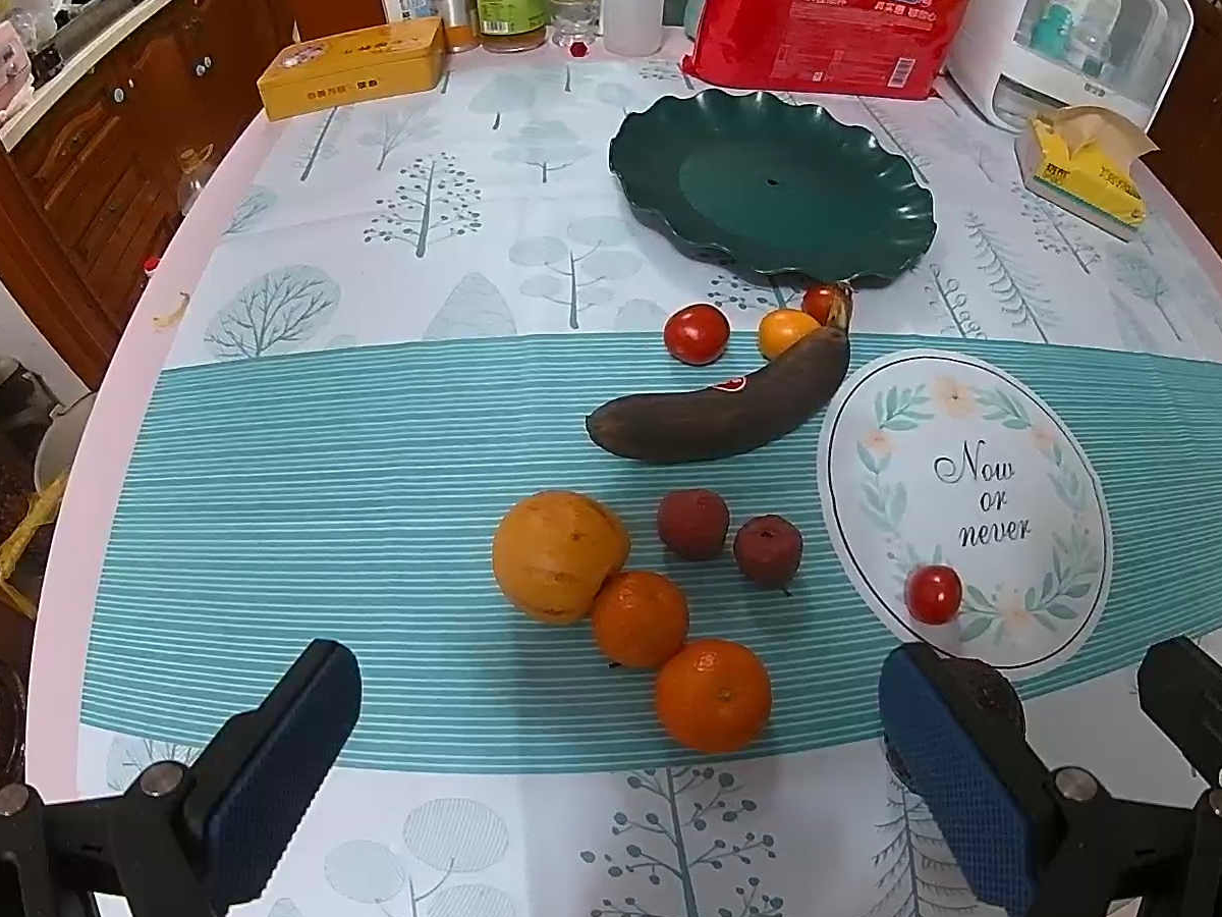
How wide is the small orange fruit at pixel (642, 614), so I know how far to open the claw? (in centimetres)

About 3.8 centimetres

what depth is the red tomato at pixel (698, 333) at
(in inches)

About 12.5 inches

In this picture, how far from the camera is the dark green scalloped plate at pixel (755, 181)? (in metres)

About 0.417 metres

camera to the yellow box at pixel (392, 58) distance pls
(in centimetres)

About 46.3 centimetres

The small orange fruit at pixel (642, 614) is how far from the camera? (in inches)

About 9.2 inches

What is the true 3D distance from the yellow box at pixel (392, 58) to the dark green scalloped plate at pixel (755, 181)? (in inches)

About 14.0 inches

